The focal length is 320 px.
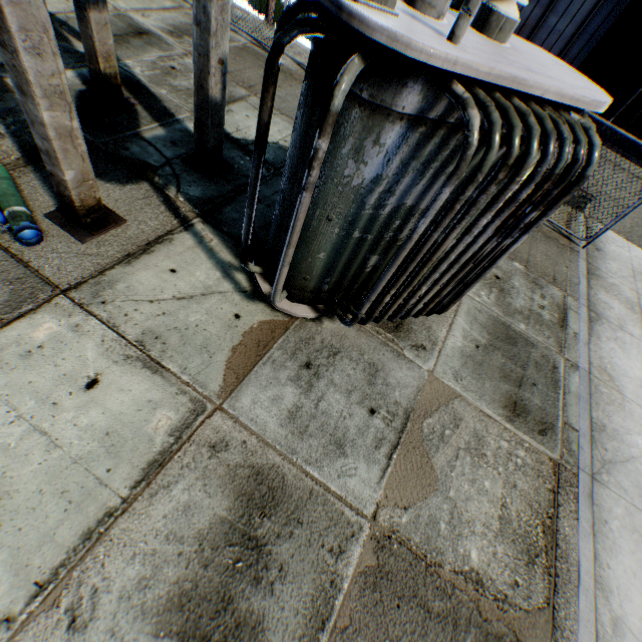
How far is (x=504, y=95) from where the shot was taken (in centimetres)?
244

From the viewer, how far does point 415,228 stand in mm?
2596

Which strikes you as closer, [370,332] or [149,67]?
[370,332]

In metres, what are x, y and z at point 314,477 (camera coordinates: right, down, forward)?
(-0.06, 1.56, 3.19)

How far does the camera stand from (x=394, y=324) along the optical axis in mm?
4656

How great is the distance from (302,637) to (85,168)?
16.0ft

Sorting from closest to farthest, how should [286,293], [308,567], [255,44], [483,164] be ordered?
[483,164] < [308,567] < [286,293] < [255,44]

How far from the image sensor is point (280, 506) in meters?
2.96

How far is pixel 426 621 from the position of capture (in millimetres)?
2814

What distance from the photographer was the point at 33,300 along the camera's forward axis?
3.32 metres

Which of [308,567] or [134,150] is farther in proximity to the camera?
[134,150]

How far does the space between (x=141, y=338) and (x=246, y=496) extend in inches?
76.5

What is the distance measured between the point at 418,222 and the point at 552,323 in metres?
4.82

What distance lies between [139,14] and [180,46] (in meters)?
1.54

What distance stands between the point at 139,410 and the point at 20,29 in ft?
10.4

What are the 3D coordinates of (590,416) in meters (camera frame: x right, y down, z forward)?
(4.03, 1.44, 4.81)

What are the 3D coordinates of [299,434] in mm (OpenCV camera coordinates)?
(-227, 1197, 3375)

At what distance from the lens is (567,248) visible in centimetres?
773

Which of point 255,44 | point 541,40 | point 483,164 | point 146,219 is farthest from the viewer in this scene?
point 541,40

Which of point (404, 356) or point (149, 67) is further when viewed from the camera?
point (149, 67)

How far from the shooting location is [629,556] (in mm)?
3740

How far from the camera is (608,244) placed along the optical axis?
28.2ft

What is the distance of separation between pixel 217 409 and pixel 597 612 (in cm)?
441
